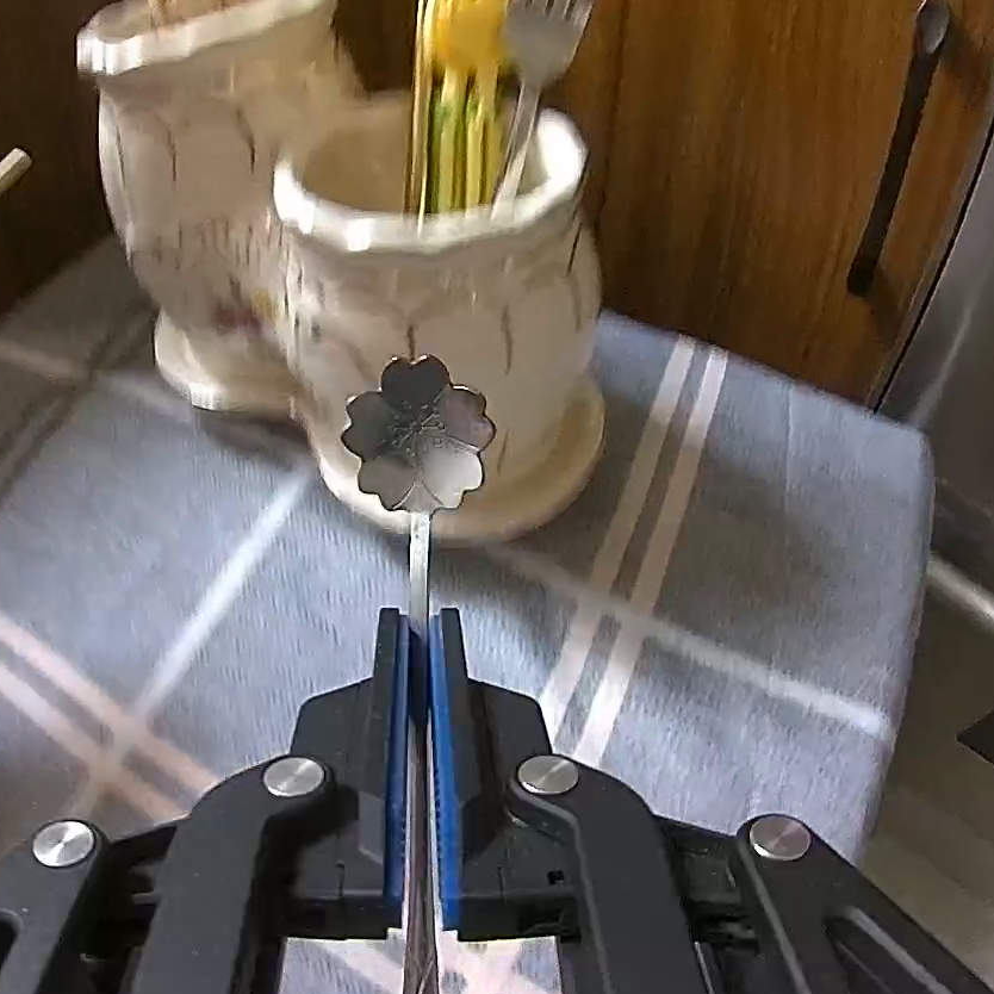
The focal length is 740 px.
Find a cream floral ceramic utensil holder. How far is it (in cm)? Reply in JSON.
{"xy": [496, 291], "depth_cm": 16.8}
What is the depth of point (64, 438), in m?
0.289
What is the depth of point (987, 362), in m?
0.276
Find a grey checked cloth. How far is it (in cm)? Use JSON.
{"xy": [66, 592], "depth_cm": 24.0}
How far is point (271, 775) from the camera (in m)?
0.079
